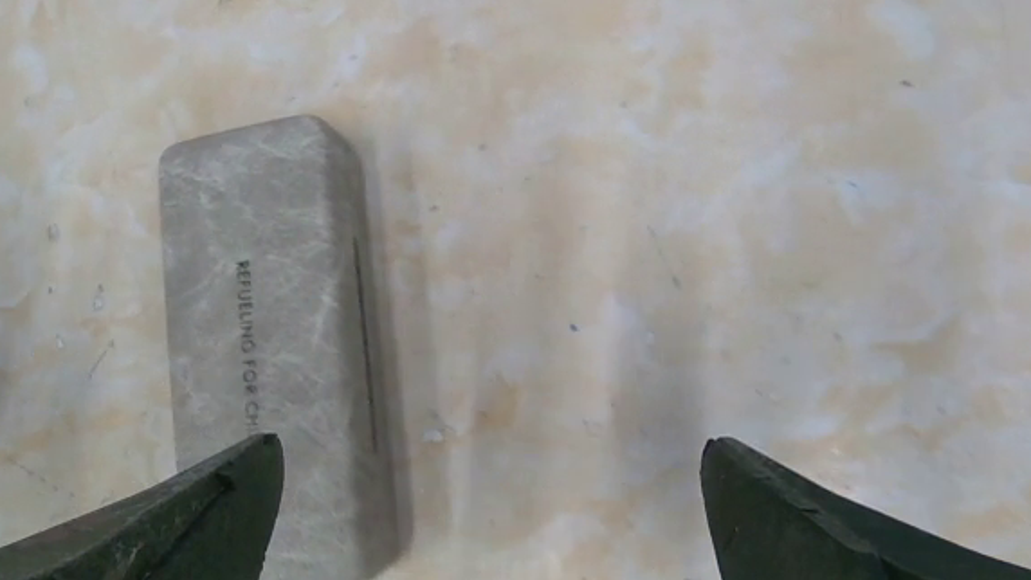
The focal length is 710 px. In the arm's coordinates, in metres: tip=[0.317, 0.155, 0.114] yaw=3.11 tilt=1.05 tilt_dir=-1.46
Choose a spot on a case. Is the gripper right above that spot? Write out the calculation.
Case: pixel (276, 353)
Spot straight below the gripper: (561, 461)
Error right in the image ≈ -0.089 m
Error up in the image ≈ 0.034 m
Image right, in the arm's axes = (cos(yaw), sin(yaw)) = (cos(3.11), sin(3.11)) = (-1.000, 0.032)
Image up, in the arm's axes = (-sin(yaw), cos(yaw)) = (-0.032, -1.000)
Move = error right × image right + error up × image up = -0.089 × (-1.000, 0.032) + 0.034 × (-0.032, -1.000) = (0.088, -0.037) m
New position = tip + move = (0.317, 0.155) + (0.088, -0.037) = (0.405, 0.118) m
Distance to move = √(0.088² + (-0.037)²) = 0.095 m
Lined up (within 0.02 m)? 0.095 ≥ 0.02, so no
